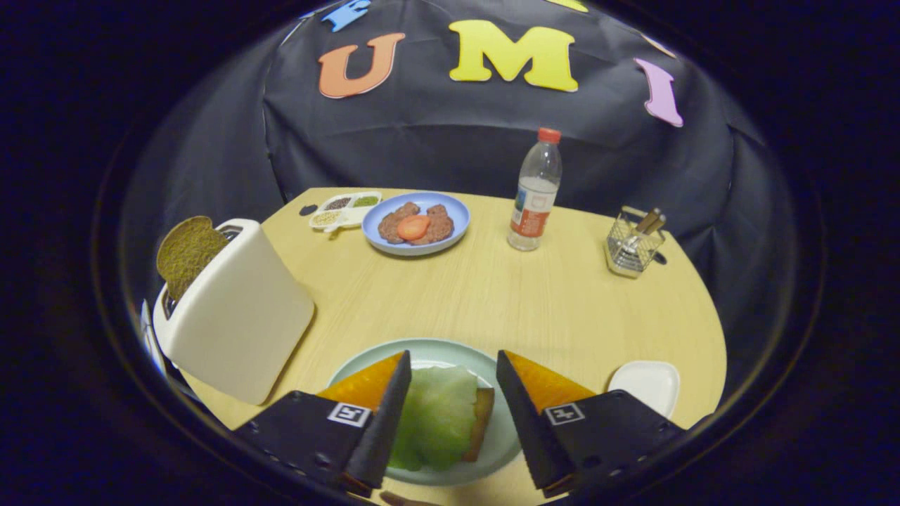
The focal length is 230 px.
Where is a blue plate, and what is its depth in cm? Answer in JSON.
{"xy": [426, 199], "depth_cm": 48.4}
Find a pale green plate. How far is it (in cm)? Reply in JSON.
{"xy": [432, 352], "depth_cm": 22.1}
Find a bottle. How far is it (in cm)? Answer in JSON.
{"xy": [542, 166], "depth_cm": 27.8}
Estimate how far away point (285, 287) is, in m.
0.19
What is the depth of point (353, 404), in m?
0.07
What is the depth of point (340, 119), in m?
0.53
